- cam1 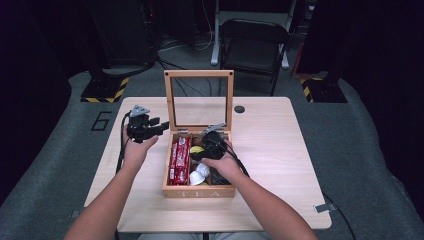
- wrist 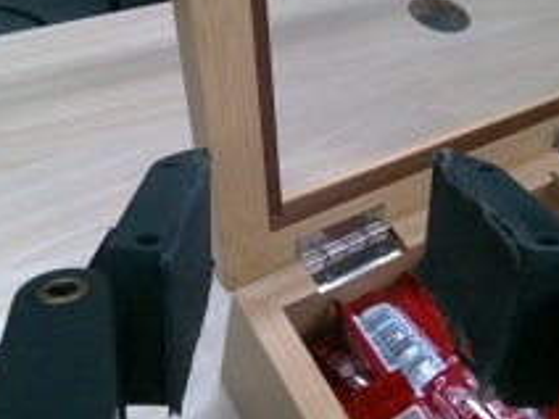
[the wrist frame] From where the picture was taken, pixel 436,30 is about 19.8 cm away.
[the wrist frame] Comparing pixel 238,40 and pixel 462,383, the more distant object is pixel 462,383.
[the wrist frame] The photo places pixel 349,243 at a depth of 20.8 cm.
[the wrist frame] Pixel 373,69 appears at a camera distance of 19.0 cm.
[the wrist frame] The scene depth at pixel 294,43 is 16.8 cm.
